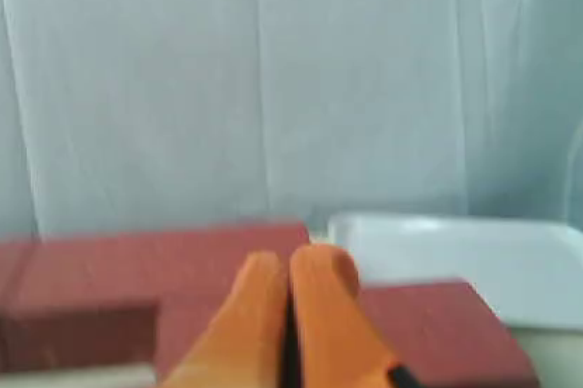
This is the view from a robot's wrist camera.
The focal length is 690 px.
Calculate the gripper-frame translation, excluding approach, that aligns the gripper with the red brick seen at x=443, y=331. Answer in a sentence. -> Go 10.1 centimeters to the right and 22.0 centimeters down.
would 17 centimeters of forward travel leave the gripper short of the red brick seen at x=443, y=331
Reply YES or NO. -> YES.
